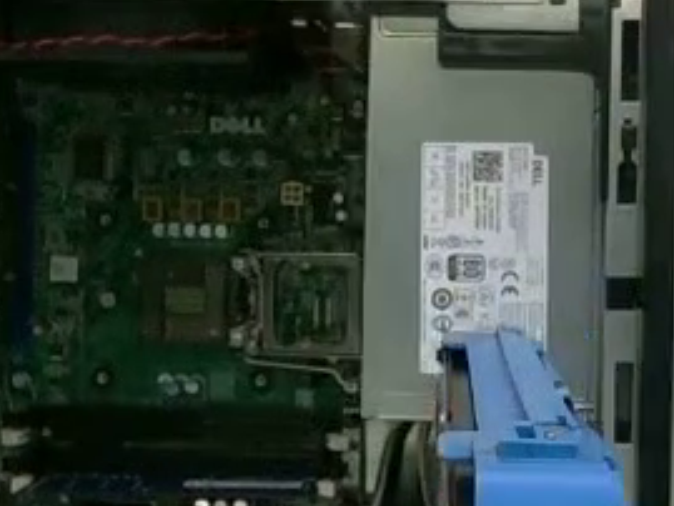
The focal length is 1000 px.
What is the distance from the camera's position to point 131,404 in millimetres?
489

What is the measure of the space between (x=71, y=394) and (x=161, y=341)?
50 millimetres

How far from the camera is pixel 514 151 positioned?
0.328 metres

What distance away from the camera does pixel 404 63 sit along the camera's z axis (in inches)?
13.03

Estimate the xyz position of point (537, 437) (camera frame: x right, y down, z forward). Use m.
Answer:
(0.030, 0.028, 0.149)

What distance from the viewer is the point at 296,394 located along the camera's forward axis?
0.483m

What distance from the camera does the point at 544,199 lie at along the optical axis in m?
0.328

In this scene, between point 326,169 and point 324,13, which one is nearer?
point 324,13

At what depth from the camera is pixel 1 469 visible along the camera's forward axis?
49.7 cm

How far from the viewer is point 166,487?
475 millimetres

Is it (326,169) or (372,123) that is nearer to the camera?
(372,123)

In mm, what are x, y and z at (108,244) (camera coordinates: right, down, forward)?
(-107, -5, 489)

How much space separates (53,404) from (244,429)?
91mm

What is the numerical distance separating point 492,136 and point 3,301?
25.1cm

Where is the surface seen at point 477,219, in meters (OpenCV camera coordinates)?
(0.047, -0.011, 0.331)

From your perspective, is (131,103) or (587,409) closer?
(587,409)

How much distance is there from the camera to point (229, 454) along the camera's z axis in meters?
0.480

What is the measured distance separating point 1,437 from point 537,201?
0.286m

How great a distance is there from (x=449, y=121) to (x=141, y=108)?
7.99 inches

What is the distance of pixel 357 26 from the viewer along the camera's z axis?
14.45 inches

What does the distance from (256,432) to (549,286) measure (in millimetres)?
200

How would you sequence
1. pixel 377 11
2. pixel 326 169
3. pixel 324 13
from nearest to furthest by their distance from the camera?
pixel 377 11 < pixel 324 13 < pixel 326 169

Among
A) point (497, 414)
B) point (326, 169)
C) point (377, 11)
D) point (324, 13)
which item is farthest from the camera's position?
point (326, 169)
